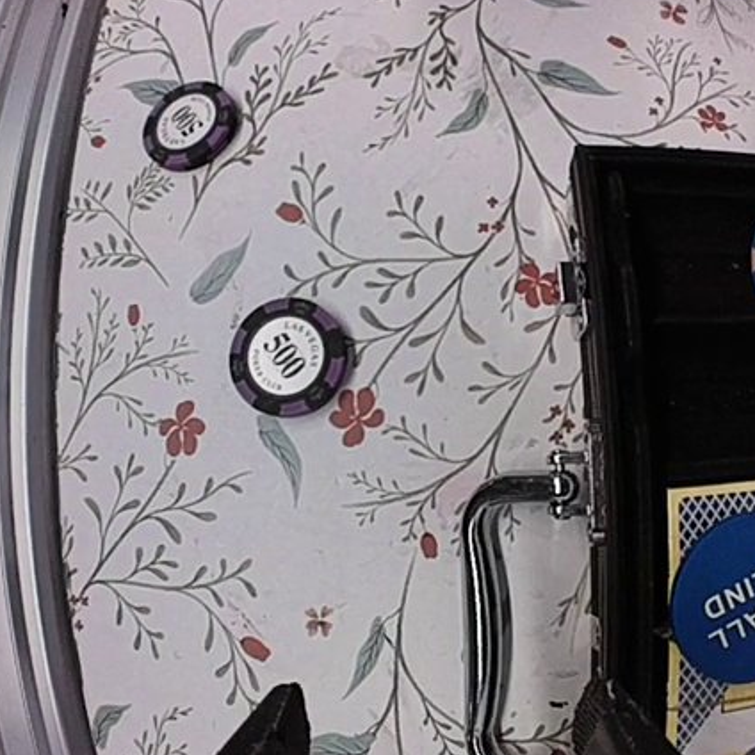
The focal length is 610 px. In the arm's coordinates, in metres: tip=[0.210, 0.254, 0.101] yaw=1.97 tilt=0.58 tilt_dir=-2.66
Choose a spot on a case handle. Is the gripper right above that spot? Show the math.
Case handle: pixel (487, 636)
Going straight down, the gripper lands at: (458, 605)
Gap right in the image ~ 0.010 m
Gap up in the image ~ -0.008 m
Image right, in the arm's axes = (cos(yaw), sin(yaw)) = (cos(1.97), sin(1.97)) = (-0.389, 0.921)
Image up, in the arm's axes = (-sin(yaw), cos(yaw)) = (-0.921, -0.389)
Move = gap right * image right + gap up * image up = 0.010 * (-0.389, 0.921) + (-0.008) * (-0.921, -0.389) = (0.003, 0.012) m
Goal = tip + move = (0.210, 0.254) + (0.003, 0.012) = (0.213, 0.266) m
Length of the move = sqrt(0.003**2 + 0.012**2) = 0.012 m
Lined up (within 0.02 m)? 0.012 < 0.02, so yes
